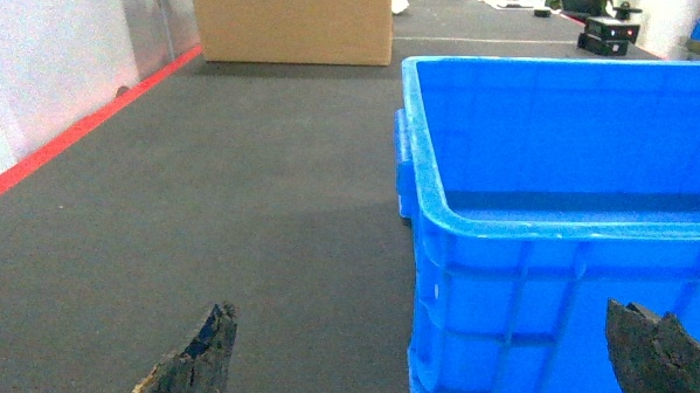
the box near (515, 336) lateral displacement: 6.7 centimetres to the right.
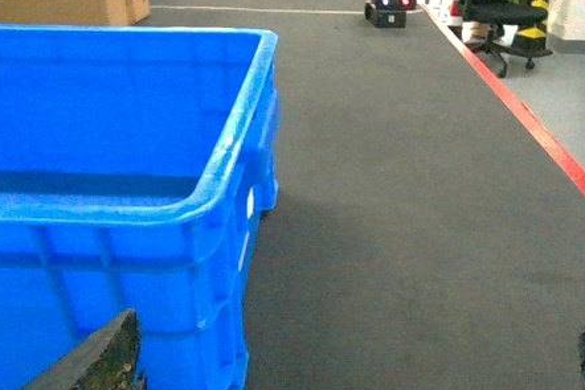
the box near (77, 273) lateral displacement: 12.0 centimetres to the left.
